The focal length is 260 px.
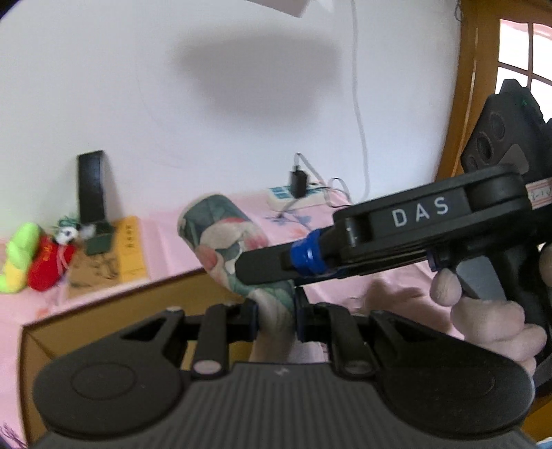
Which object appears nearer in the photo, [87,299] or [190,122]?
[87,299]

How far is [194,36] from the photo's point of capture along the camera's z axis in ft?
1.42

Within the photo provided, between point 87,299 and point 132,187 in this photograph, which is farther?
point 132,187

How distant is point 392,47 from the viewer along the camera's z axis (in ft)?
2.36

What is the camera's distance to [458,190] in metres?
0.07

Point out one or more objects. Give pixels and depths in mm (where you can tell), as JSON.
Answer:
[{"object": "red plush toy", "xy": [48, 266]}, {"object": "white power strip", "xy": [299, 202], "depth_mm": 681}, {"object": "yellow booklet", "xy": [129, 247], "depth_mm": 479}, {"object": "white wall", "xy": [173, 86], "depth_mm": 477}, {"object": "green plush toy", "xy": [19, 256]}, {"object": "tall black box", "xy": [91, 187], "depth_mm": 439}]

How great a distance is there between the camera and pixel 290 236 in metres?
0.58

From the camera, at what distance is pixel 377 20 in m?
0.63

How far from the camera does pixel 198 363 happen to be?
0.06 metres

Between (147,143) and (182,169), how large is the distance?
0.381 ft

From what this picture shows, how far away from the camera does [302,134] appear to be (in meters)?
0.73

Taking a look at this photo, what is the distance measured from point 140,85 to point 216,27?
8.70 inches

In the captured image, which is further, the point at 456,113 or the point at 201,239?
the point at 456,113

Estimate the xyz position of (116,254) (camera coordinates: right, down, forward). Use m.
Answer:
(-0.352, 0.051, 0.455)

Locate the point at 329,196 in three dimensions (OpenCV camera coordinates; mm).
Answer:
(133, -98, 747)

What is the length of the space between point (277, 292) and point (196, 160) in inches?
22.20

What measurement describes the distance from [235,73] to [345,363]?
64.5 cm

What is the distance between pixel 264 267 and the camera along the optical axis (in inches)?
4.88
